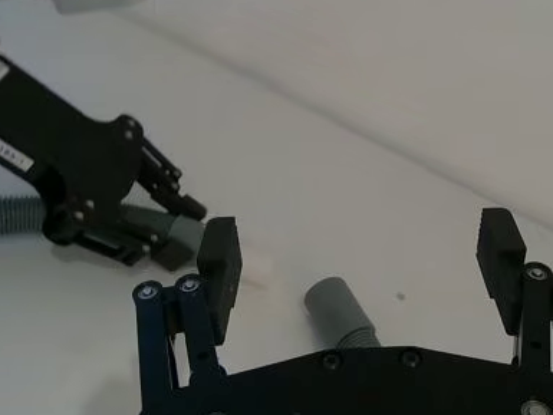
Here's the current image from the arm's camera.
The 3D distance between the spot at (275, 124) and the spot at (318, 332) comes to 201 millimetres.
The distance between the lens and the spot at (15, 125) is 274 millimetres.
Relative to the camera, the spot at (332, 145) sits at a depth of 461 millimetres.
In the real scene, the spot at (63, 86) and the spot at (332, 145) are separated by 219 millimetres, point to point.
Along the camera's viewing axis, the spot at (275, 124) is 468 millimetres out.
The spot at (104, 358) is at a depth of 296 millimetres.
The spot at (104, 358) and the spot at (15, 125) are 121 millimetres apart.
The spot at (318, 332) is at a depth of 327 millimetres.
